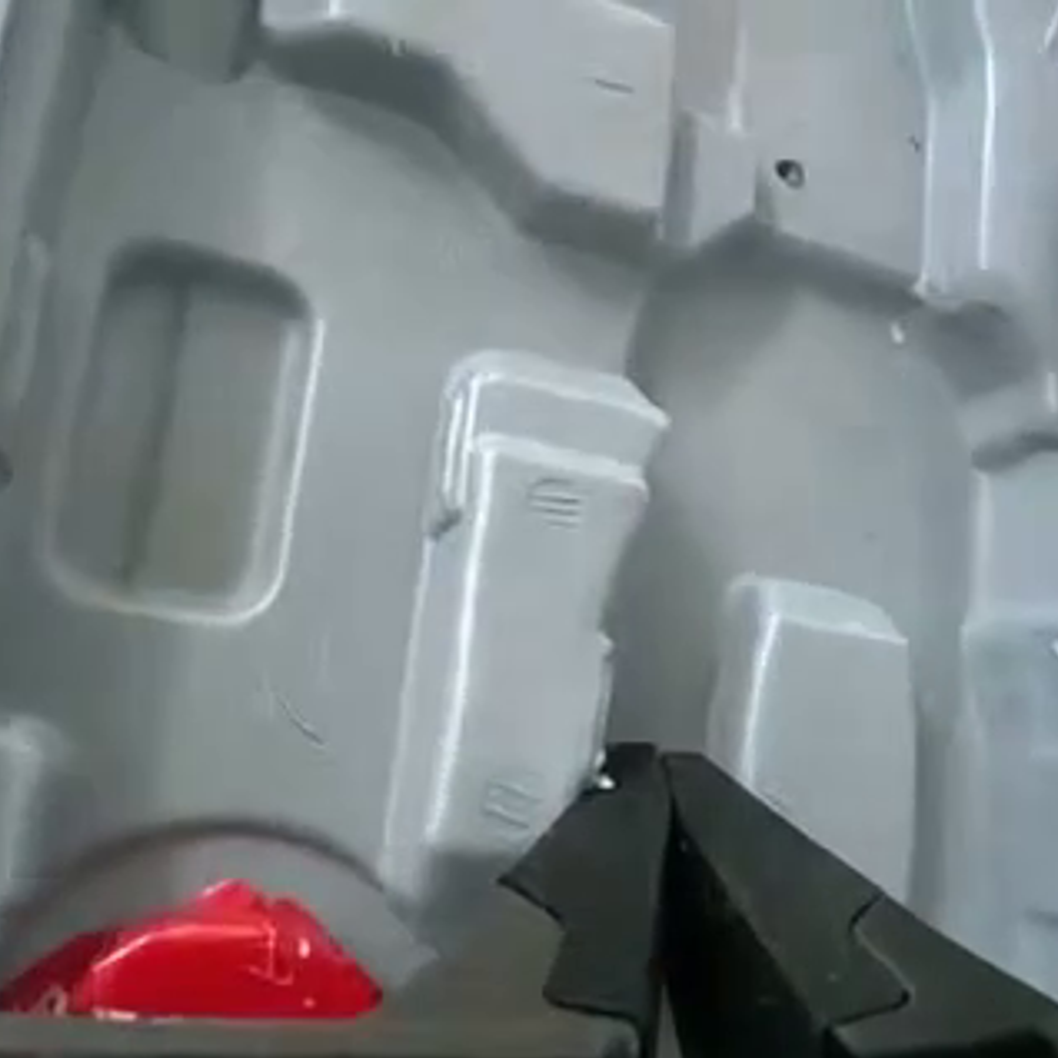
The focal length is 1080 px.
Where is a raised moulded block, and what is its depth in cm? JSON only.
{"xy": [514, 633], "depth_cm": 9.7}
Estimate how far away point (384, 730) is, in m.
0.10
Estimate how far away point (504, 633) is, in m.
0.10
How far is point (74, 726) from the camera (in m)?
0.09
